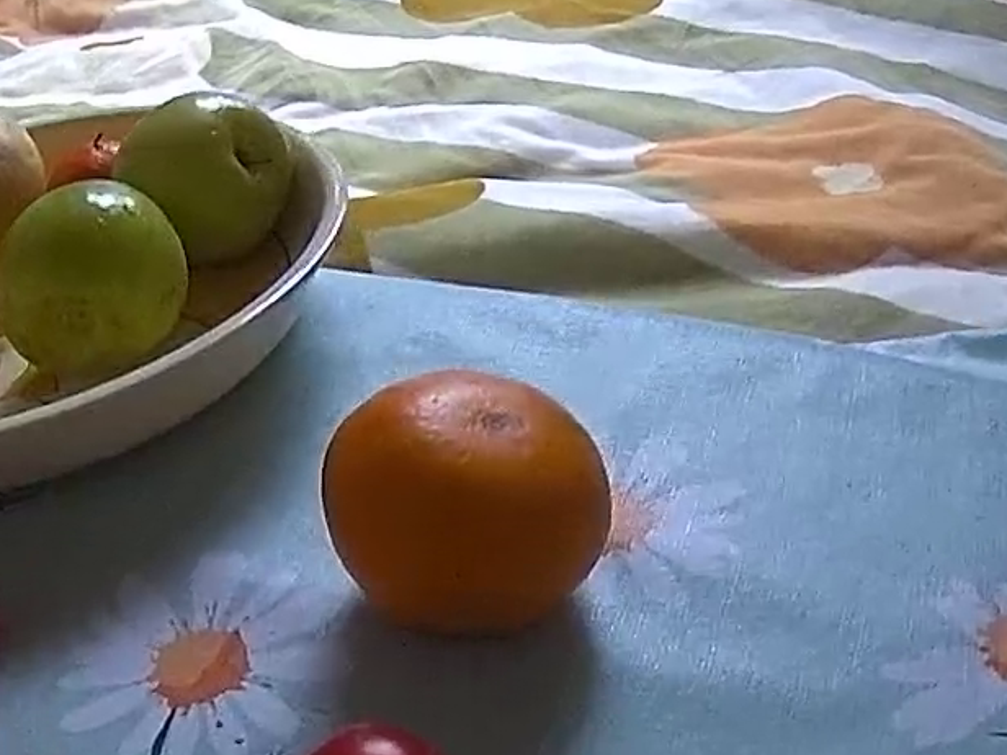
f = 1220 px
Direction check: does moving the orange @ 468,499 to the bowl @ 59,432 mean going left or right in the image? left
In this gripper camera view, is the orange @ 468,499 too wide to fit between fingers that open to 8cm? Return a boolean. false
